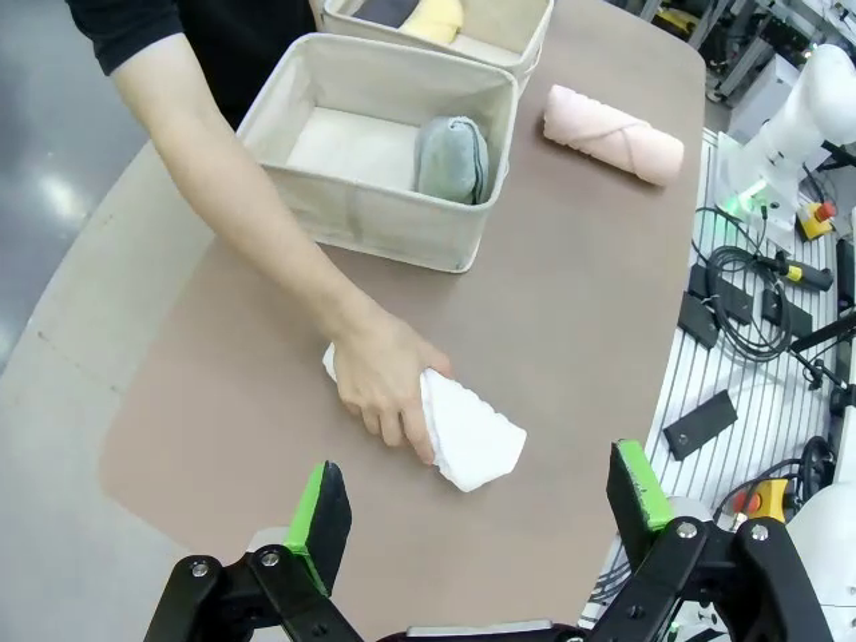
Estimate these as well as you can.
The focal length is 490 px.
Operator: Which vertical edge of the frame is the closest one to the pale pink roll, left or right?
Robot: Right
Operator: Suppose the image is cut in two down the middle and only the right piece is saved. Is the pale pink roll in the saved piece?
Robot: Yes
